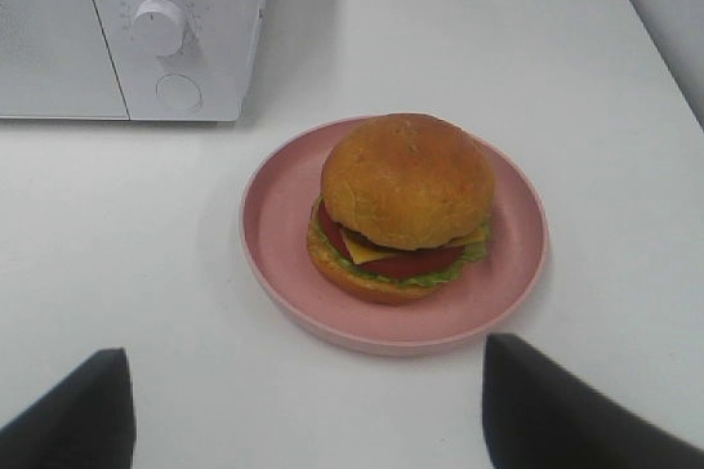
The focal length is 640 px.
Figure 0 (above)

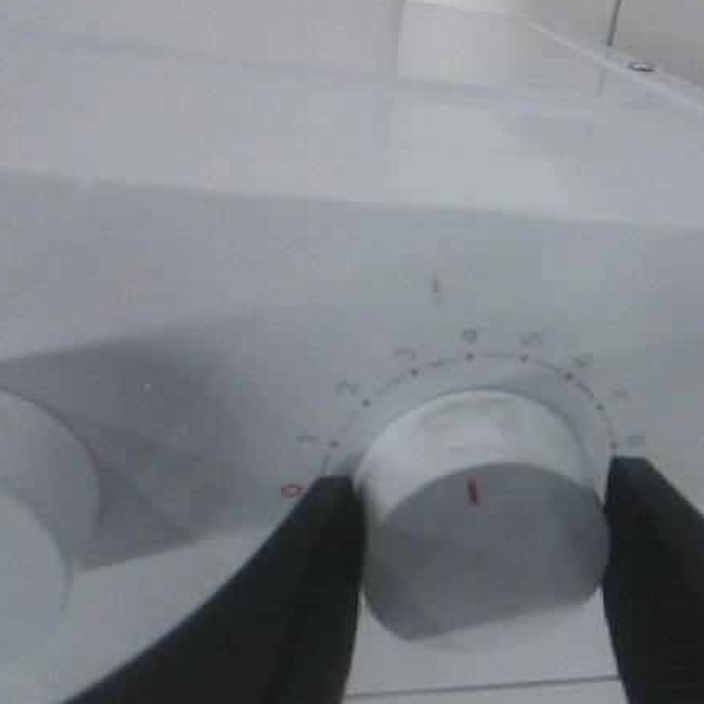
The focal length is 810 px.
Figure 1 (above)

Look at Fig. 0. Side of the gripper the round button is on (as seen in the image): left
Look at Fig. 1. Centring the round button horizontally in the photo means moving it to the left.
